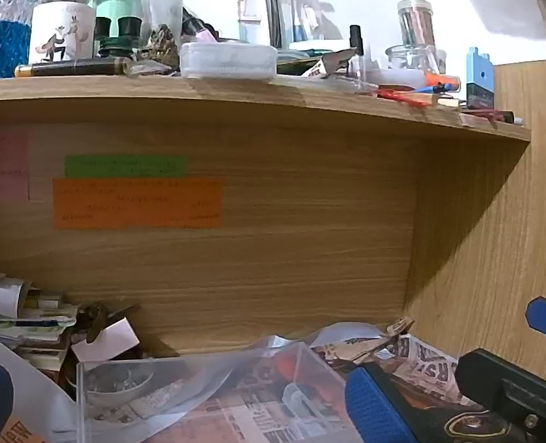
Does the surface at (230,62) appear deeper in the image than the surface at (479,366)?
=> Yes
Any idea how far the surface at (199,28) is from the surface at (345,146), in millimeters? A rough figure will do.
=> 260
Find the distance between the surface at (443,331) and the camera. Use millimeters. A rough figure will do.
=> 541
